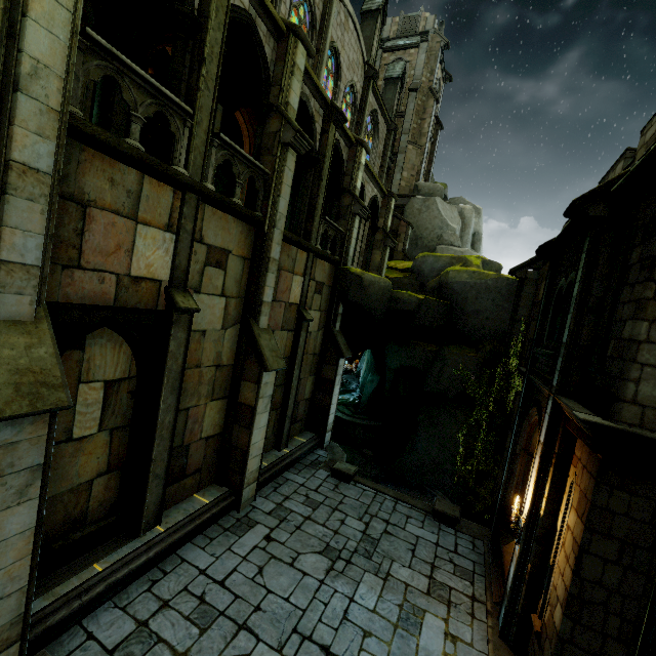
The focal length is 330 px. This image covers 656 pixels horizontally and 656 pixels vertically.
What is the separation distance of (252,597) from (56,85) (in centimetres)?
991

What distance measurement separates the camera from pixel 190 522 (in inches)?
333

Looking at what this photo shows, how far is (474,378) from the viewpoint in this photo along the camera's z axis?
16.3 metres

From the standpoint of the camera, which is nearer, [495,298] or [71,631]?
[71,631]

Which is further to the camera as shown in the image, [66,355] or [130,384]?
[130,384]

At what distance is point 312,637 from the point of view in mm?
6590

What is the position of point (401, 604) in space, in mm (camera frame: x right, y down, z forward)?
(1726, 6504, 7723)

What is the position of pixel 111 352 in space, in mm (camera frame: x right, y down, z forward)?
(-4301, 478, 6508)

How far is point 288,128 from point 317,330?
799 cm

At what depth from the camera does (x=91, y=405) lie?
6.36 metres

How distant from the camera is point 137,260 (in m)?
6.65

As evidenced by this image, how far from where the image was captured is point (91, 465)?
6.59 metres

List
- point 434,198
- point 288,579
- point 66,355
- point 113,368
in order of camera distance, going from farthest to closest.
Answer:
1. point 434,198
2. point 288,579
3. point 113,368
4. point 66,355

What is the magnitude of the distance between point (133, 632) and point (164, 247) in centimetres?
747

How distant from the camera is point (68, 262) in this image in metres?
5.55

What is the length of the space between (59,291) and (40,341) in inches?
44.7

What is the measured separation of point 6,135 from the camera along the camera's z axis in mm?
4273

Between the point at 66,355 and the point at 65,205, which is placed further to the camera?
the point at 66,355

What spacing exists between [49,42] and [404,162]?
2876 centimetres

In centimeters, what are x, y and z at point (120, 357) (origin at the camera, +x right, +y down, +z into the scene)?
(-424, 60, 670)

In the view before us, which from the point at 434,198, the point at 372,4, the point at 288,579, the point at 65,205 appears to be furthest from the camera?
the point at 434,198

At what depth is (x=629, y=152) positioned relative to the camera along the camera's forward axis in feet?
35.4

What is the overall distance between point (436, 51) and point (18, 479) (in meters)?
38.9
